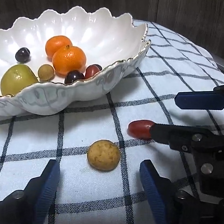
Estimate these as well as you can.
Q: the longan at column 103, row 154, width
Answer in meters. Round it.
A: 0.03 meters
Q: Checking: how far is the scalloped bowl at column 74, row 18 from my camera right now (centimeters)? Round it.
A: 29 centimeters
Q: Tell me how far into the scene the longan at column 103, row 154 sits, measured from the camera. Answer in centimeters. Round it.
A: 13 centimeters
